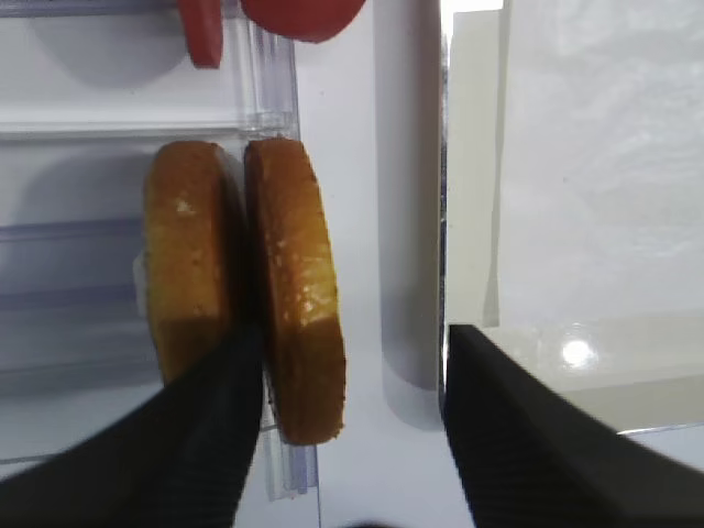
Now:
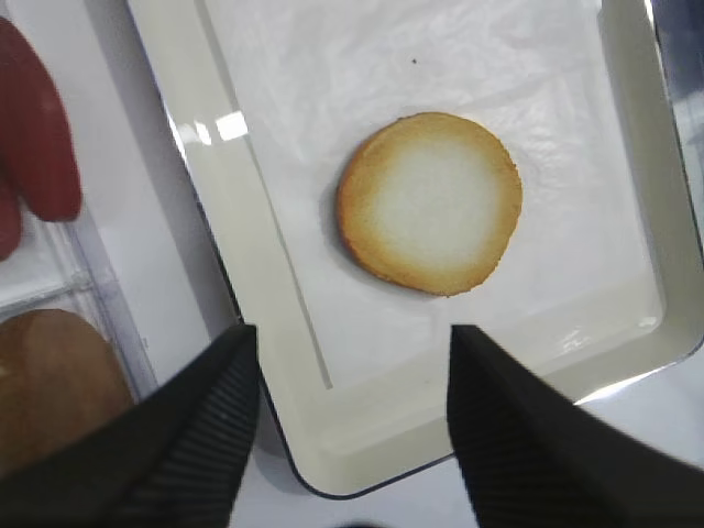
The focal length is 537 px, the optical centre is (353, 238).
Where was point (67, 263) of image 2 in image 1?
[248, 99]
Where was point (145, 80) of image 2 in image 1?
out of view
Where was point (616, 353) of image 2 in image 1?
out of view
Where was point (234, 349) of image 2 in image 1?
on the gripper
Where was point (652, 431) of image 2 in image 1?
out of view
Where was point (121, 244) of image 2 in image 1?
[317, 91]
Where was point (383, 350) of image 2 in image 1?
[559, 298]
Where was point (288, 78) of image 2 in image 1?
out of view
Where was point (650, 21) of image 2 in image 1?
out of view
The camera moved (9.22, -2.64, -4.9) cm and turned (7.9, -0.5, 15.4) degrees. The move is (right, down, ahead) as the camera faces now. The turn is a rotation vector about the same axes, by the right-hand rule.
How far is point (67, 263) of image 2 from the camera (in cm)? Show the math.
Match in image 1: (248, 99)
Lens distortion: small
With the camera's turn undone = (248, 99) rotated by (-7.9, 0.5, -15.4) degrees = (232, 206)
Parallax in x = 232 - 67 = 165 px
Pixels from centre = 232 - 353 = -121 px
Depth = (focal length * move right - pixels from centre * move ahead) / parallax = (537 * 9.22 - (-121) * (-4.9)) / 165 = (4951.14 - 592.9) / 165 = 4358.24 / 165 = 26.4 cm
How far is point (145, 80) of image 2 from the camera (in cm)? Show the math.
Match in image 1: out of view, so can't triangulate
Estimated depth: about 26.4 cm
